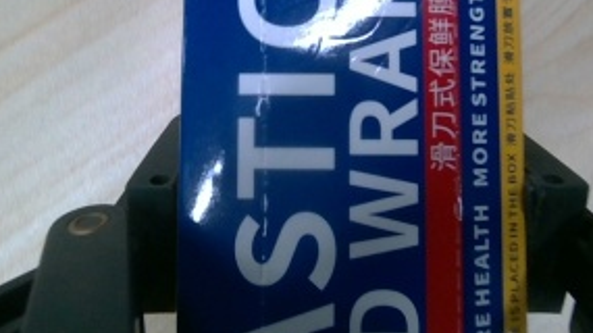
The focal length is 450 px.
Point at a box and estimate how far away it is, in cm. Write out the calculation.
Position in the image: (352, 227)
Opposite edges: (182, 110), (521, 110)
Span in the image = 521 - 182 = 339 px
True span: about 5.2 cm
Distance = focal length * true span / span in the image = 450 * 5.2 / 339 = 6.9 cm
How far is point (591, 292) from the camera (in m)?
0.065
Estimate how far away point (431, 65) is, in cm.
6.7
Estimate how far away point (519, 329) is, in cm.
6.7
